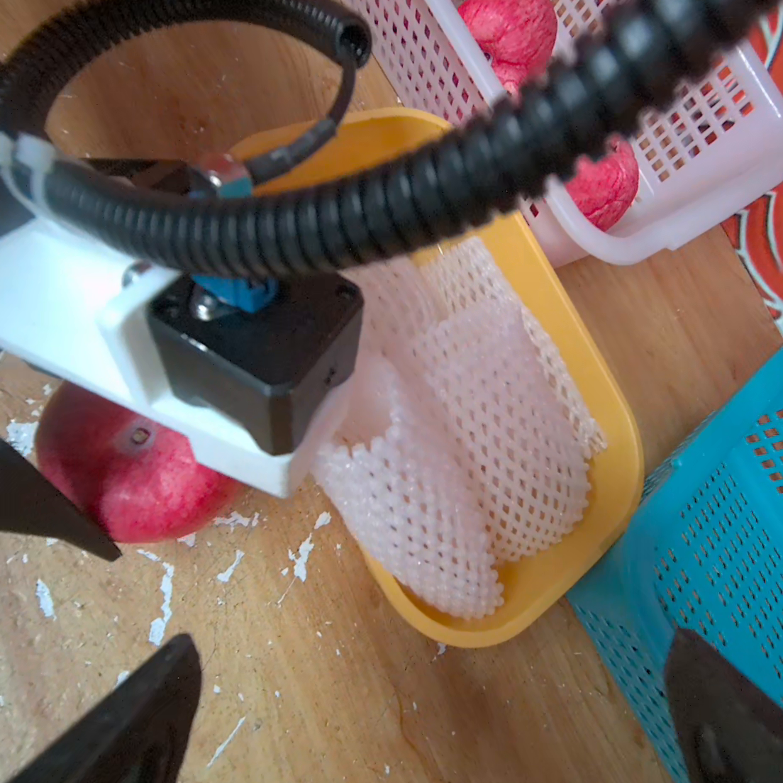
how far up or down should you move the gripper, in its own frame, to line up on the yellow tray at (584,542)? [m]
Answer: Down 0.083 m
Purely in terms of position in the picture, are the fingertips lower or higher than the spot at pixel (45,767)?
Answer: Higher
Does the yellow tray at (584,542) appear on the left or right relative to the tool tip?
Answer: Right
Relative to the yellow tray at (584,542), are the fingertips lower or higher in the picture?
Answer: Lower
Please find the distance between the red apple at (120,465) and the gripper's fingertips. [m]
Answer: Roughly 0.126 m
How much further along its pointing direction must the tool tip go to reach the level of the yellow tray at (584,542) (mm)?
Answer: Roughly 118 mm
